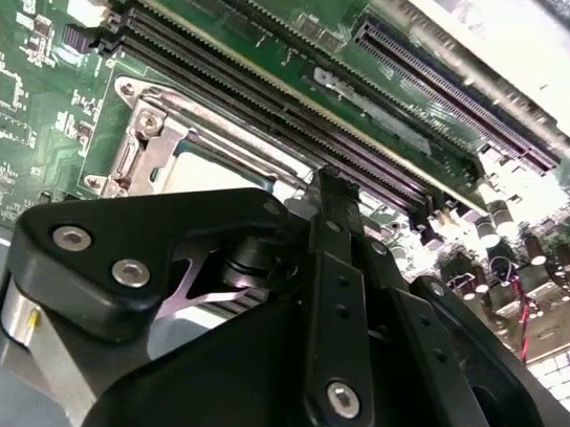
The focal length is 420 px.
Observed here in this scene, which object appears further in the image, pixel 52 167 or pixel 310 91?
pixel 52 167

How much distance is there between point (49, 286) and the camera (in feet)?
0.229

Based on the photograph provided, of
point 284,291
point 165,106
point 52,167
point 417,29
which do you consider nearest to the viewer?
point 417,29

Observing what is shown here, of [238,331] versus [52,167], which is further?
[52,167]

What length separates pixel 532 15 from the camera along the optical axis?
2.53 inches

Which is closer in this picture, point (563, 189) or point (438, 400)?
point (438, 400)

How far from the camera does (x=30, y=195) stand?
205 mm

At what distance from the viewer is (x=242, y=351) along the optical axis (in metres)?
0.071

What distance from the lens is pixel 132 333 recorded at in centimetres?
7.2

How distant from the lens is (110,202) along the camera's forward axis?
0.282 feet

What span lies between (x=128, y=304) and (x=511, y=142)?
0.137 m

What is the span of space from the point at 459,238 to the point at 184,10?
148 millimetres

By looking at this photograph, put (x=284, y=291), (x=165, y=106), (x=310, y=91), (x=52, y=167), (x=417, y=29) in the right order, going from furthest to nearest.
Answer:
1. (x=52, y=167)
2. (x=165, y=106)
3. (x=310, y=91)
4. (x=284, y=291)
5. (x=417, y=29)

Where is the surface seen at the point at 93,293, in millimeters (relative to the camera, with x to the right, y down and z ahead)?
(-31, 13, 67)

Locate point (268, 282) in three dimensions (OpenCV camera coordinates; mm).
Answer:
(-4, 18, 111)

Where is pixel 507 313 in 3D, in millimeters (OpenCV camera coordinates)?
(109, 49, 198)

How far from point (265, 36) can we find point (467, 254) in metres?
0.137

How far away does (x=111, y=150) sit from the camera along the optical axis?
0.180 meters

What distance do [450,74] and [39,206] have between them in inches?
4.79

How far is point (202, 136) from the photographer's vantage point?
166 millimetres

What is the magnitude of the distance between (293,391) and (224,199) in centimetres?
5.6

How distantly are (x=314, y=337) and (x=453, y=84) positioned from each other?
4.00 inches

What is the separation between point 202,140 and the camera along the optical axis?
0.167m
